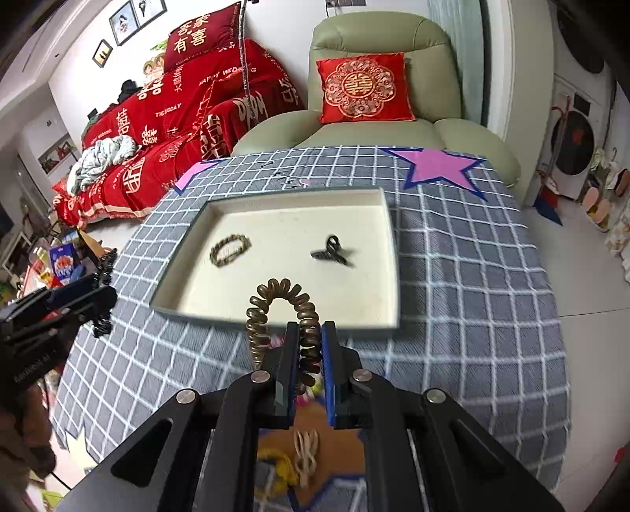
Q1. Which is further off, point x=427, y=360 or point x=428, y=245?
A1. Point x=428, y=245

Q2. Estimate depth: point x=334, y=193.
A2. Approx. 13 in

Q3. Where along the depth axis is point x=418, y=197, counting from the camera?
A3. Approx. 14 in

